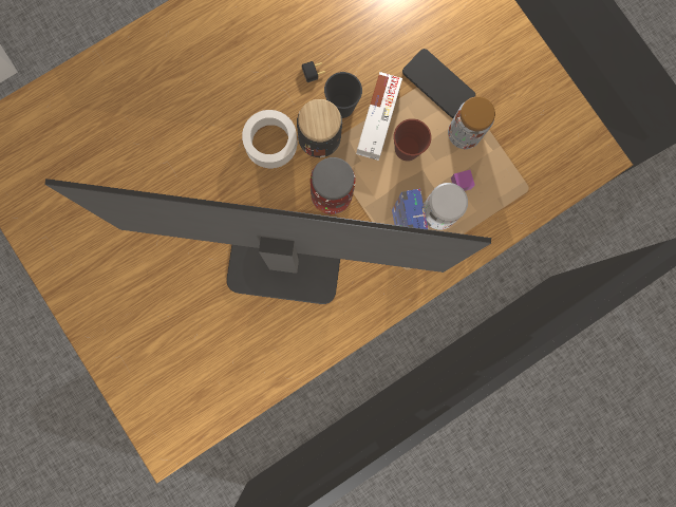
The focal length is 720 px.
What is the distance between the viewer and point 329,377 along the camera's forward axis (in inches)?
90.51

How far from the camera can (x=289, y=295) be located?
143.1 centimetres

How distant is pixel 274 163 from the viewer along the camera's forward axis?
143.6cm

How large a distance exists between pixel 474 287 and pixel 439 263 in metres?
1.16

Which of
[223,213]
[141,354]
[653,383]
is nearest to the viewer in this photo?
[223,213]

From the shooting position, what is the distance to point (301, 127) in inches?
53.57

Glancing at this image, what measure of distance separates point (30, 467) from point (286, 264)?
56.15 inches

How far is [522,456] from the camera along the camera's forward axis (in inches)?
89.89

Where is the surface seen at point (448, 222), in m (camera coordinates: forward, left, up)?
(1.374, -0.211, 0.060)

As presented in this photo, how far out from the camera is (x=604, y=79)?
156.4 centimetres

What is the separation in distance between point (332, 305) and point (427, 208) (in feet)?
0.89

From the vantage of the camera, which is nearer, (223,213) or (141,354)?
(223,213)

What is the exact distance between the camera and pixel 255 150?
4.687 ft

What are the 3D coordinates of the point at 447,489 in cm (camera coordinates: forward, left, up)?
(226.4, -34.4, -74.4)

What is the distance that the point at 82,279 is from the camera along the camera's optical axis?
143.4 centimetres

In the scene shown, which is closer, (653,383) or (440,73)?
(440,73)

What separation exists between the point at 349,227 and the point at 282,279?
0.47 m
